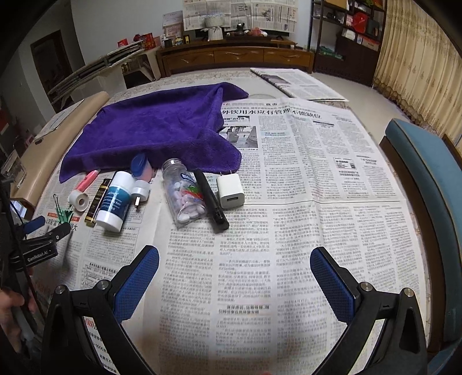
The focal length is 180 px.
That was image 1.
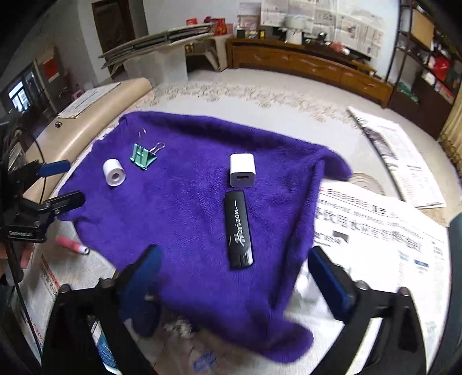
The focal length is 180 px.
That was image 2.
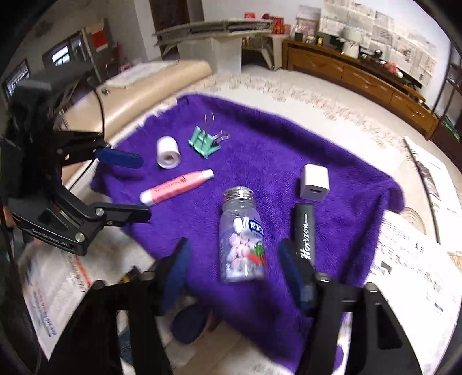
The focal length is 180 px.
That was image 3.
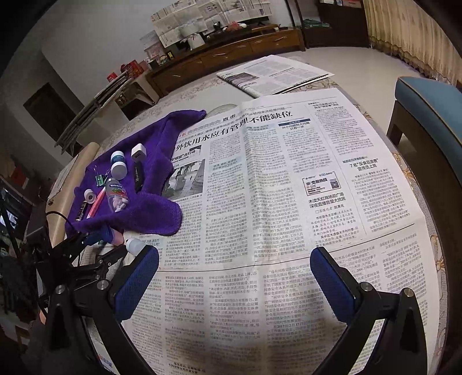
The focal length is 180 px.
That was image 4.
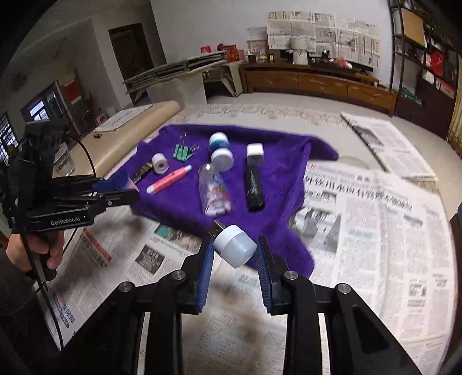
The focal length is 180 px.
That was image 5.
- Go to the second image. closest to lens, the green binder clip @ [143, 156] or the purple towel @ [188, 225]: The purple towel.
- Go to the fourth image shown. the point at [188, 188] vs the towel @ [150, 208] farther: The point at [188, 188].
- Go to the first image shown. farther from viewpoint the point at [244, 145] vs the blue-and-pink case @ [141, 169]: The point at [244, 145].
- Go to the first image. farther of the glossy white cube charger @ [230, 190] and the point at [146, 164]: The point at [146, 164].
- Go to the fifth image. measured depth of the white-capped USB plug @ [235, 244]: 4.3 inches.
